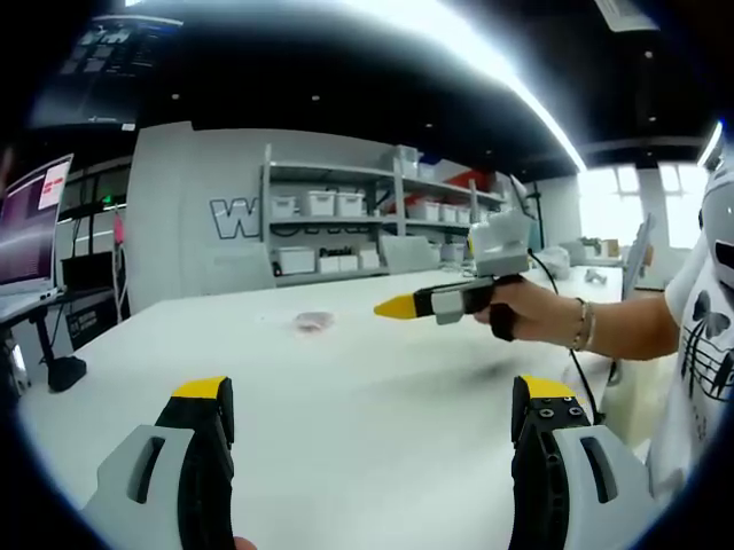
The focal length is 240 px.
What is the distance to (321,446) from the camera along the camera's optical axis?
0.15m

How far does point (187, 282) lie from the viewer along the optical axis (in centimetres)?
250.7

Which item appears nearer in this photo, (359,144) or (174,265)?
(174,265)

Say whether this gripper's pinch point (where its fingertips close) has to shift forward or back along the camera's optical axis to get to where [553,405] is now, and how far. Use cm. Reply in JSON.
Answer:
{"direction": "back", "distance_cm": 5.9}

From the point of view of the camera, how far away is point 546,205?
15.516ft

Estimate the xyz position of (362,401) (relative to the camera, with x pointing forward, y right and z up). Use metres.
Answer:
(0.222, -0.009, -0.127)

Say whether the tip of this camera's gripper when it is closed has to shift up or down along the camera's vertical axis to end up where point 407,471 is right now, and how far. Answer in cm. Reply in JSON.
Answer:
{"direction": "down", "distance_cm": 8.3}

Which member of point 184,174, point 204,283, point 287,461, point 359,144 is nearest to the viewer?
point 287,461

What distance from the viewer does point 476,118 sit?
326.5cm

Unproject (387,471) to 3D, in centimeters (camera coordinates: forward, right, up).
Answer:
(12.7, 1.0, -13.4)

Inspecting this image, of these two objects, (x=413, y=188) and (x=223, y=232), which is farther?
(x=413, y=188)

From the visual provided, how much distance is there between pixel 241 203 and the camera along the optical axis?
2.96 m

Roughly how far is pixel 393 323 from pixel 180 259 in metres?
3.22

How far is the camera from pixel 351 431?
17.5cm

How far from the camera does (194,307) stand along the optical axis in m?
0.69

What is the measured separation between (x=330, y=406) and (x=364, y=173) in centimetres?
328.3

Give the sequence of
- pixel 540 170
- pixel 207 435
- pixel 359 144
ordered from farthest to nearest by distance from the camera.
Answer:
pixel 540 170 > pixel 359 144 > pixel 207 435

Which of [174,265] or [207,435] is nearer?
[207,435]

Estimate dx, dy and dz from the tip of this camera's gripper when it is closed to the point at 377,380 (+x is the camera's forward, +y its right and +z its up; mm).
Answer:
(140, 9, -71)

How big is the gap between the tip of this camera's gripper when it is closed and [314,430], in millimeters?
107

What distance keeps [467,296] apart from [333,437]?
18.8 cm

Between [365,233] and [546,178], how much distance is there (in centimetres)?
484.3

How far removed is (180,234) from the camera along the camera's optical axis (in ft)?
8.01

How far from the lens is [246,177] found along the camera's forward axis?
293.7cm

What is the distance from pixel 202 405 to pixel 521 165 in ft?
21.58

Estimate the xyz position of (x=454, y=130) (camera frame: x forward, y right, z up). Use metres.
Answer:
(3.657, 1.498, 2.653)

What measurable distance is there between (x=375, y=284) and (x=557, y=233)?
18.504ft
